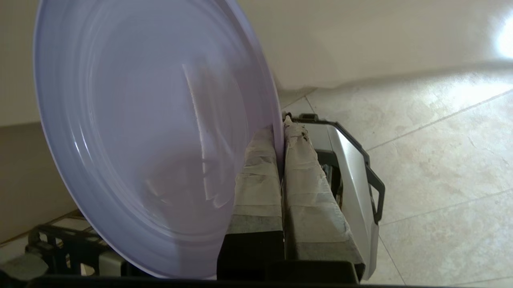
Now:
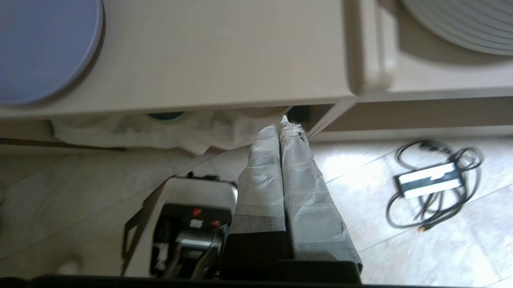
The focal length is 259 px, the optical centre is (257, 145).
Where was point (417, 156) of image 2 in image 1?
out of view
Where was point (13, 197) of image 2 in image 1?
hidden
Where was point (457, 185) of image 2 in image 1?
out of view
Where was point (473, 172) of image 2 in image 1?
out of view
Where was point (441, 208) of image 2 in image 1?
out of view
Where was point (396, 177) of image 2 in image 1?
out of view
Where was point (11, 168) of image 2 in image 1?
hidden
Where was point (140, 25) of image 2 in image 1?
out of view
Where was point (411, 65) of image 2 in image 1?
out of view
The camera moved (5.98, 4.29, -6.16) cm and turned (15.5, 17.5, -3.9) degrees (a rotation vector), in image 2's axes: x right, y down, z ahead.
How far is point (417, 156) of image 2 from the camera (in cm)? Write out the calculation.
Match in image 1: out of view, so can't triangulate
Depth by eye ~ 110.9 cm
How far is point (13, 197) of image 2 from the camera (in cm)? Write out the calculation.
Match in image 1: hidden, so can't triangulate
Depth by eye ~ 130.1 cm
